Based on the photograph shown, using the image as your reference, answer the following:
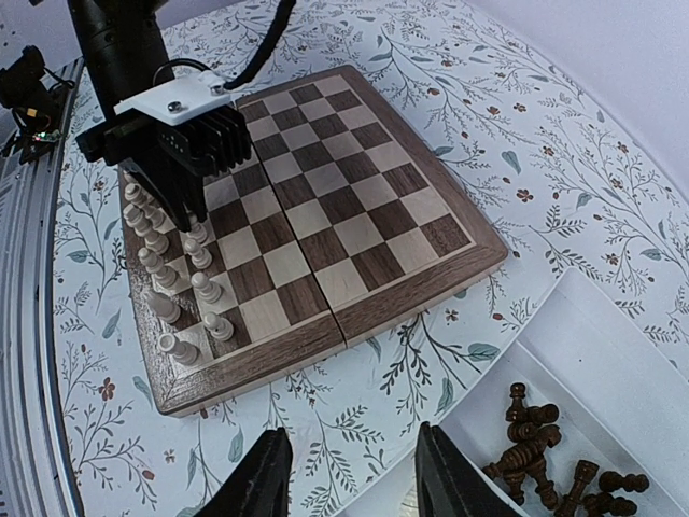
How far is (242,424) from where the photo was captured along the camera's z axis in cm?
23.6

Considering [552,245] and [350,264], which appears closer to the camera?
[350,264]

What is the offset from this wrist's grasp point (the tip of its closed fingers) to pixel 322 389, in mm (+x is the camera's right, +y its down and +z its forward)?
(-18, 42, 154)

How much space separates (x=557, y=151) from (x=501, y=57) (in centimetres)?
19.3

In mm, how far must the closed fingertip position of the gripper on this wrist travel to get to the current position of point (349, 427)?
155

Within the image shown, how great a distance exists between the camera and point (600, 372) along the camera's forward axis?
0.23m

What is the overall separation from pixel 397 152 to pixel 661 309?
29.7 cm

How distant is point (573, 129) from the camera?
1.208 ft

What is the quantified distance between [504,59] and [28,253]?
2.189 ft

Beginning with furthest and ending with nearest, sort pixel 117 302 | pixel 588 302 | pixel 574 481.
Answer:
pixel 117 302 → pixel 588 302 → pixel 574 481

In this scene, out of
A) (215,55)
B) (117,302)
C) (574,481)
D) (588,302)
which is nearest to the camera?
(574,481)

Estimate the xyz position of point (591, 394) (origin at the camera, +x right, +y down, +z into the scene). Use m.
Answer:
(0.191, 0.108, 0.228)

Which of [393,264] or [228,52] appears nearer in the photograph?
[393,264]

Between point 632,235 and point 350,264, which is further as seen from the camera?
point 632,235

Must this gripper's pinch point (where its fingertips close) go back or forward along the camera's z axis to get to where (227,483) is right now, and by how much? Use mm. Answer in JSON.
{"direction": "back", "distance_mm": 28}

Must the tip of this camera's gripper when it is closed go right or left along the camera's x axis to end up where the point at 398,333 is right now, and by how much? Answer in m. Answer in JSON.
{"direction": "right", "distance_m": 0.037}

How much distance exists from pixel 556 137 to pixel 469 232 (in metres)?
0.21

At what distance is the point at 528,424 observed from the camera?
0.670ft

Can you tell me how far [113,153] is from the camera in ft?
0.60

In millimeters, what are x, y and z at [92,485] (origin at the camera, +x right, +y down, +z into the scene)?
(-205, 185, 206)

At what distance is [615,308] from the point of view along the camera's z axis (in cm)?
22.7

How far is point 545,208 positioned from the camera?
31.3 centimetres

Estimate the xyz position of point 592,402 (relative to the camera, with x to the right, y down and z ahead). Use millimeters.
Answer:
(191, 113, 225)

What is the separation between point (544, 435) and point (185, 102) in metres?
0.30

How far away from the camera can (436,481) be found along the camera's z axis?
7.6cm

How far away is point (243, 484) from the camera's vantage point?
0.215 feet

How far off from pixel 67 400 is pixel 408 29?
0.63 metres
